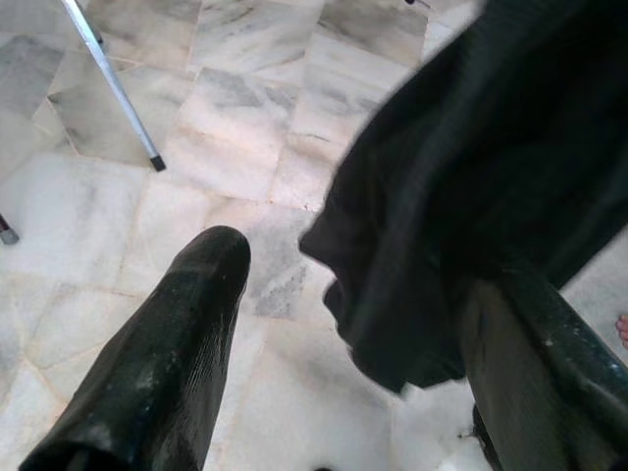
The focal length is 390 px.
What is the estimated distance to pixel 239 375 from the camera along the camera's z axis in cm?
67.9

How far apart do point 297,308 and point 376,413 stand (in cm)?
22.4

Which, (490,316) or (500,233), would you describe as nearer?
(490,316)

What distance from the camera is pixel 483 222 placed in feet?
0.303

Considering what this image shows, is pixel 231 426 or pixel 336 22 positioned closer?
pixel 231 426

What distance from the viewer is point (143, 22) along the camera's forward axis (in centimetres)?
100.8

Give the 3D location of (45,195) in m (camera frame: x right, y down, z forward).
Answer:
(-0.537, -0.088, 0.783)

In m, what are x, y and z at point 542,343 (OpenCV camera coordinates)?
(0.035, 0.016, 0.061)

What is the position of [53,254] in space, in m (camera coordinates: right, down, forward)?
(-0.490, 0.028, 0.736)

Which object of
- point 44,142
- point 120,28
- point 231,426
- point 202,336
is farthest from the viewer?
point 120,28

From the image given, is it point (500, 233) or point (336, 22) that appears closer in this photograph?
point (500, 233)

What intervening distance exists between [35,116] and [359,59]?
762 millimetres

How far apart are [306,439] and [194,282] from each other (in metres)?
0.655

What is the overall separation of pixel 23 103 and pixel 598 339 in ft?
3.620

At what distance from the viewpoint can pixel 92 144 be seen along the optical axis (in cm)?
83.6

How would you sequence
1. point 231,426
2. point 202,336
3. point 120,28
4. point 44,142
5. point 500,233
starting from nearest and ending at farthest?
point 202,336
point 500,233
point 231,426
point 44,142
point 120,28

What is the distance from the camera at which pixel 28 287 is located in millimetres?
705

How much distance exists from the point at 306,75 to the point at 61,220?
2.081 feet

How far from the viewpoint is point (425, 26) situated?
1.091m

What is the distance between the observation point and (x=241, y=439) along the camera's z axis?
63.7 centimetres

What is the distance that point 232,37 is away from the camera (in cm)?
100.9

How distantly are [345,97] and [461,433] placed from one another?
0.748 metres

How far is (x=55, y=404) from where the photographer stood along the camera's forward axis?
632 mm
